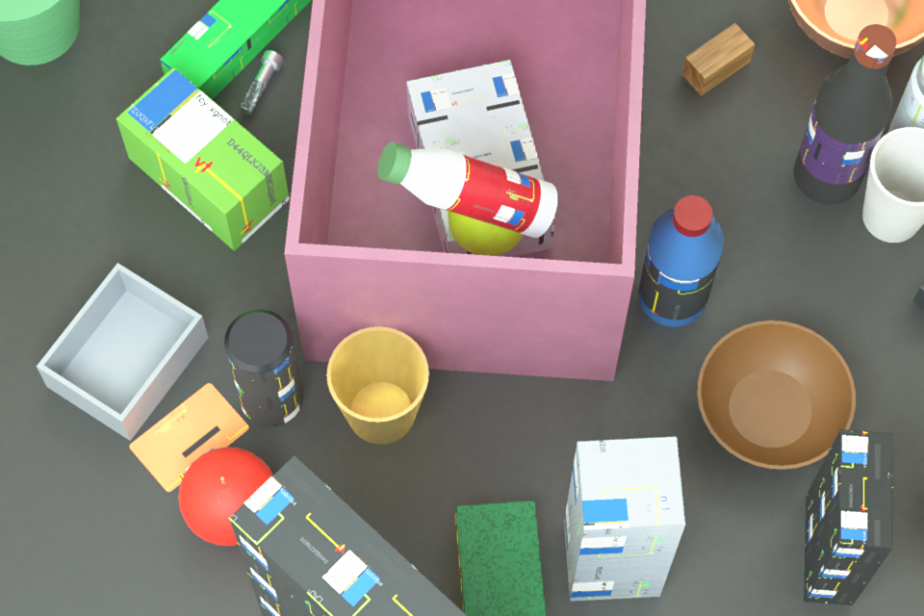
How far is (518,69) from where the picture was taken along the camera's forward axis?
186.1cm

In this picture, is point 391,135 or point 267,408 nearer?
point 267,408

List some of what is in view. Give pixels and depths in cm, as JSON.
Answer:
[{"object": "cup", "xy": [901, 180], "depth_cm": 179.9}]

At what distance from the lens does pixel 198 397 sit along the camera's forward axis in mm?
1744

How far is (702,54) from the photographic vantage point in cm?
183.5

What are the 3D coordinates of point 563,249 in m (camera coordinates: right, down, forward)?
(0.087, -0.050, 1.794)

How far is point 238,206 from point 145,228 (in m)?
0.111

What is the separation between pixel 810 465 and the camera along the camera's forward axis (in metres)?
1.724

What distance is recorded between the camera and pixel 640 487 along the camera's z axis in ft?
4.933

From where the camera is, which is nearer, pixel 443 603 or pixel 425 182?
pixel 443 603

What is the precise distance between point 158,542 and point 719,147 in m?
0.593

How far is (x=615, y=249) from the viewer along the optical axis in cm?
167.0

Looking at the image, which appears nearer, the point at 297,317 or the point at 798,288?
the point at 297,317

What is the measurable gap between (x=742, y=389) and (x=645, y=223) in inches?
6.75

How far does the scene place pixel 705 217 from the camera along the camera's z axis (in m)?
1.630

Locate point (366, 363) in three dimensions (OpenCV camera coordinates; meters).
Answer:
(-0.078, 0.045, 1.714)

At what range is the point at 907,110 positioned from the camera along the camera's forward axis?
176.2 cm

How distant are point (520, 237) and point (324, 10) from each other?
0.239m
